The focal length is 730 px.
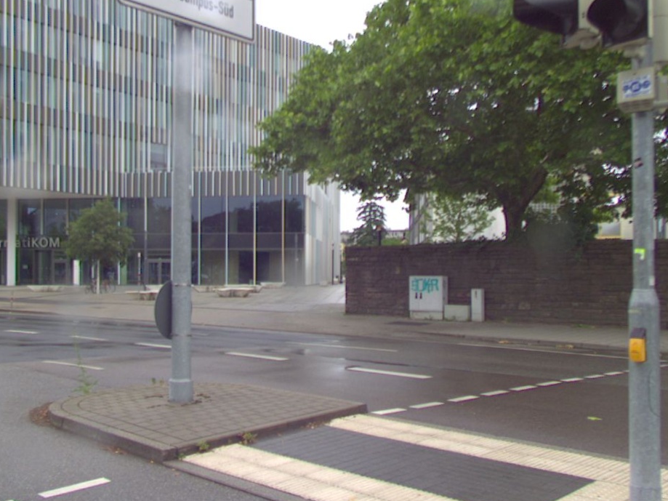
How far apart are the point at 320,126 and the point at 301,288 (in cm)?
4236

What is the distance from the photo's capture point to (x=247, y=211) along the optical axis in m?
63.5

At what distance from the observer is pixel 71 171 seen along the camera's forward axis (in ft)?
197

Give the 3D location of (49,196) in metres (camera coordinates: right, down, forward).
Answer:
(-24.31, -4.51, 59.82)

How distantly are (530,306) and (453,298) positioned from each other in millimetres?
2376

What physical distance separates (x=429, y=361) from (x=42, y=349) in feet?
24.3

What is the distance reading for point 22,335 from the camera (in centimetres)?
1770

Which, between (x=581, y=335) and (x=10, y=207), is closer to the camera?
(x=581, y=335)

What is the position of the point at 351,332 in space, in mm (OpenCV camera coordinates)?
(447, 2212, 20251)

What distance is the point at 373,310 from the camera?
24701 millimetres

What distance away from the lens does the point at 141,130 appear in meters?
66.3

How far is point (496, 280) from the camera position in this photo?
22346 mm

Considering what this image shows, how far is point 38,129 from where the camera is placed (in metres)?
57.6

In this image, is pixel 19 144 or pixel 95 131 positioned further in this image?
pixel 95 131

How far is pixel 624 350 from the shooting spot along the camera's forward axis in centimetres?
1641

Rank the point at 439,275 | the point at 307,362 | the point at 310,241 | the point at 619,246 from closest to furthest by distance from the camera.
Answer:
the point at 307,362, the point at 619,246, the point at 439,275, the point at 310,241

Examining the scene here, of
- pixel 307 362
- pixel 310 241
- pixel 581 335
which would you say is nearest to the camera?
pixel 307 362

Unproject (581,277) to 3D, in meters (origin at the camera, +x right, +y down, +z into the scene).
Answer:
(6.79, 0.73, 20.95)

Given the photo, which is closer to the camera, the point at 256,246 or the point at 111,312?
the point at 111,312

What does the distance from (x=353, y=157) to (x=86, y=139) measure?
160 feet

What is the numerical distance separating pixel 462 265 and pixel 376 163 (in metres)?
6.08

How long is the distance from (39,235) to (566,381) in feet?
203

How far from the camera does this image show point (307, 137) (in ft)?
68.1
